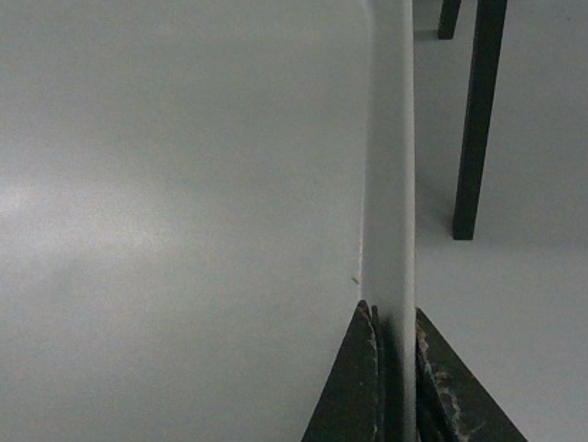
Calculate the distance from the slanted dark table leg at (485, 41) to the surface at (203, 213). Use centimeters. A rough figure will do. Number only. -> 79
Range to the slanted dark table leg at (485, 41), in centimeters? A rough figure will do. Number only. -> 81
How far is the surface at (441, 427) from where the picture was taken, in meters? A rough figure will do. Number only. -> 0.07
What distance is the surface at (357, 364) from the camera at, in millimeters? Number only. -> 81
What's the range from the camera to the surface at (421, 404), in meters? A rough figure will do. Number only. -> 0.08
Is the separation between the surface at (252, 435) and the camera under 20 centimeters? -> yes
